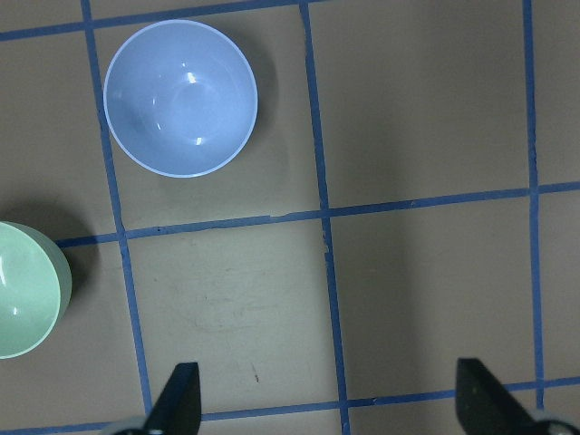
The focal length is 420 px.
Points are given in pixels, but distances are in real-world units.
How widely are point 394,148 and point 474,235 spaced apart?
13.9cm

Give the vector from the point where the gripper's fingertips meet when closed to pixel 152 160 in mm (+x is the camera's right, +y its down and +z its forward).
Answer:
(-155, -117, 269)

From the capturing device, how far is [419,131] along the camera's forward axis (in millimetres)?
477

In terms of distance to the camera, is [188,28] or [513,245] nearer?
[188,28]

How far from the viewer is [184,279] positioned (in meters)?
0.503

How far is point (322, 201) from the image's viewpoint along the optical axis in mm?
489

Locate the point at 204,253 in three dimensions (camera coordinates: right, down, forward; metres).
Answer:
(-0.104, 0.040, 0.499)

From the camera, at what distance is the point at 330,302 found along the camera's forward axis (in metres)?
0.504

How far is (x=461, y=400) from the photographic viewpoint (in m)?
0.140

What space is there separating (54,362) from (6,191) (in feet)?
0.710

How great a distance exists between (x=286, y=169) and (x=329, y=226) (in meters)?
0.082

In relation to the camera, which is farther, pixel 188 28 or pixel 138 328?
pixel 138 328

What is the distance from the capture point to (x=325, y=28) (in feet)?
1.522

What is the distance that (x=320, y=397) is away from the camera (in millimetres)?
519

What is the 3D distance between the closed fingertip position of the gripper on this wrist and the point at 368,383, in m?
0.393

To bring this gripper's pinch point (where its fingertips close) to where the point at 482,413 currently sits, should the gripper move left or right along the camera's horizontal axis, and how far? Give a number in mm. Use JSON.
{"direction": "right", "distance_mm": 44}

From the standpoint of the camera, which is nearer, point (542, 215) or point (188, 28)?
point (188, 28)

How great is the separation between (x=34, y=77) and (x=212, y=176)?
0.751ft

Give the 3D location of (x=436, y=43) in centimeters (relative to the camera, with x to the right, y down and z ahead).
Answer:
(15.9, -19.4, 46.4)

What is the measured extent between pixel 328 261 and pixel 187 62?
27.2cm

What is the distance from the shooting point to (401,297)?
1.646ft

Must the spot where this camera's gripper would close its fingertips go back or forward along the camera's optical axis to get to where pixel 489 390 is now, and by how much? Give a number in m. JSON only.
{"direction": "back", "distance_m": 0.039}

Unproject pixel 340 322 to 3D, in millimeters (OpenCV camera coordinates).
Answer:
(58, 124, 507)

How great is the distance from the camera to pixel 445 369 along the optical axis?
0.512 metres

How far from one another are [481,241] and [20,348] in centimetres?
52.8
